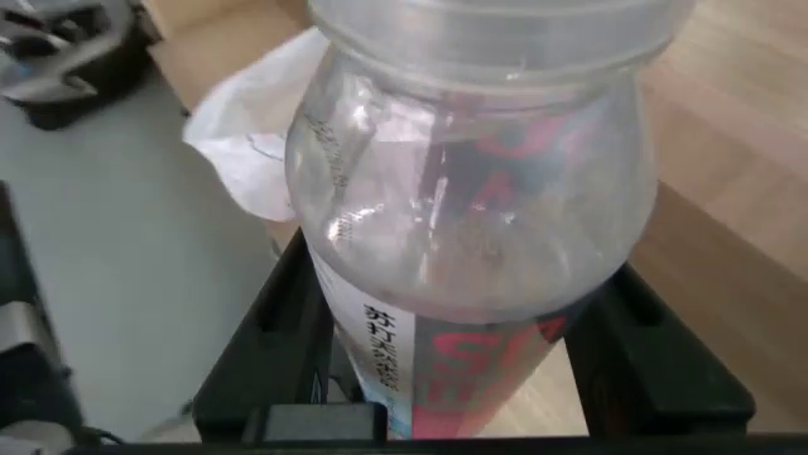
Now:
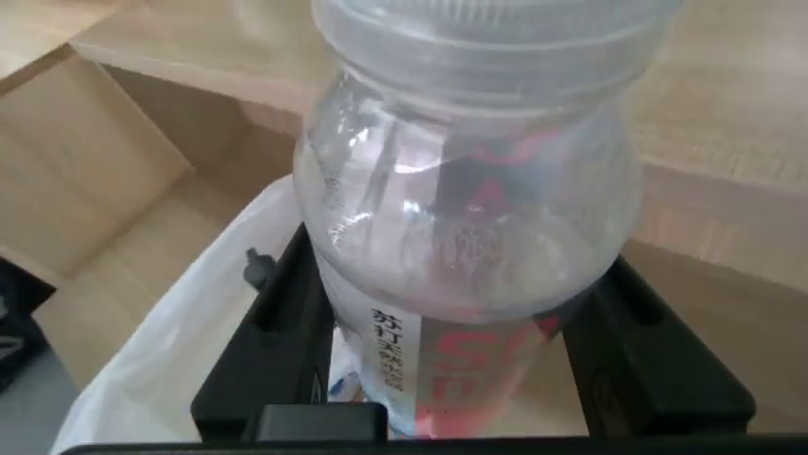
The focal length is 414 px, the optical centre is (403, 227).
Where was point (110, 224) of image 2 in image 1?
[228, 17]
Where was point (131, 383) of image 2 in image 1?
[258, 108]
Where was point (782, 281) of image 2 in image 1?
[660, 182]
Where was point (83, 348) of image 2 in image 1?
[202, 95]
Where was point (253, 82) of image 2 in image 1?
out of view
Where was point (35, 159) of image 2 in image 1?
out of view
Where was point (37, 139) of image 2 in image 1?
out of view
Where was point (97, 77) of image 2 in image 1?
out of view
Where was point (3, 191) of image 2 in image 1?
out of view
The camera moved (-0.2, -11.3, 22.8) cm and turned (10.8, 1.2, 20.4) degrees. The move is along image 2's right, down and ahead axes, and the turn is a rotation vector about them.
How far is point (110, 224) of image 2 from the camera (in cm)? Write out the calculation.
Same point in image 1: (228, 17)
Lens distortion: small
Without the rotation = (228, 17) rotated by (-10.8, -1.2, -20.4) degrees = (182, 174)
Disparity in x = 182 − 110 = 72 px
Pixels from centre = 182 − 403 = -221 px
Depth = (focal length × move right − pixels from centre × move ahead) ÷ disparity = (414 × (-0.2) − (-221) × 22.8) ÷ 72 = (-82.8 − (-5038.8)) ÷ 72 = 4956 ÷ 72 = 68.8 cm
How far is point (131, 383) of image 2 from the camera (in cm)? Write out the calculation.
Same point in image 1: (258, 108)
Lens distortion: small
Without the rotation = (258, 108) rotated by (-10.8, -1.2, -20.4) degrees = (233, 245)
Disparity in y = 245 − 383 = -138 px
Pixels from centre = 245 − 227 = 18 px
Depth = (focal length × move down − pixels from centre × move ahead) ÷ disparity = (414 × (-11.3) − 18 × 22.8) ÷ (-138) = (-4678.2 − 410.4) ÷ (-138) = -5088.6 ÷ (-138) = 36.9 cm
